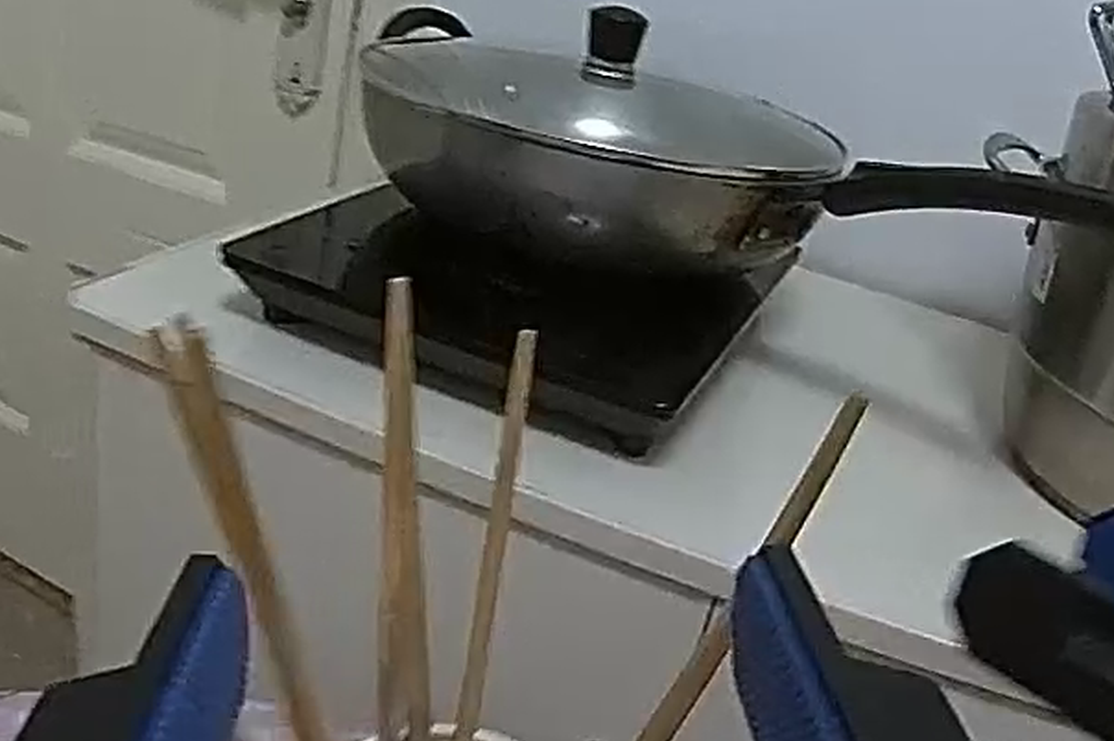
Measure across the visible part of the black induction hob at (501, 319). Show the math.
Physical size ~ 27.8 cm
Endpoints: (231, 268), (722, 362)
Apparent size = sqrt((722 - 231)**2 + (362 - 268)**2) = 500 px
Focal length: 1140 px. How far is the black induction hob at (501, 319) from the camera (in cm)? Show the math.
Distance = focal length * physical size / apparent size = 1140 * 27.8 / 500 = 63.4 cm
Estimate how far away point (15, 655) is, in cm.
136.7
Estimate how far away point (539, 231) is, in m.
0.636
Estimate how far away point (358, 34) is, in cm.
106.2
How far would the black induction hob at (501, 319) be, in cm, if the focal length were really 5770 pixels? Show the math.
Distance = focal length * physical size / apparent size = 5770 * 27.8 / 500 = 320.8 cm
